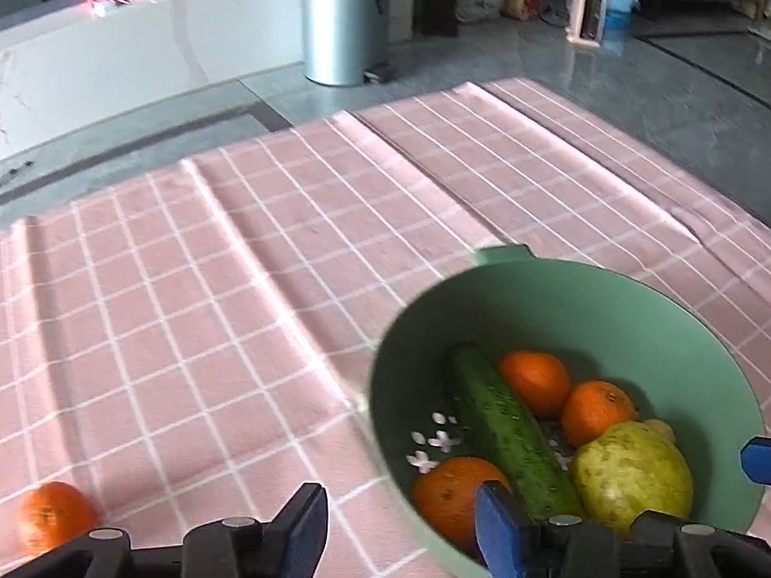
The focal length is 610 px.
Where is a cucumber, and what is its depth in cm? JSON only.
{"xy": [503, 431], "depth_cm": 29.3}
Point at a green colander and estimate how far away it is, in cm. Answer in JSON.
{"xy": [616, 331], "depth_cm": 34.3}
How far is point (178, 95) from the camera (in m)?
1.56
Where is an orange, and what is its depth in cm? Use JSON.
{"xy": [539, 378], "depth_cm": 32.7}
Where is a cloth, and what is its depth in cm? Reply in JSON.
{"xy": [168, 342], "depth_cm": 39.3}
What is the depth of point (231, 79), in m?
1.62
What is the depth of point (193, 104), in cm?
152.7
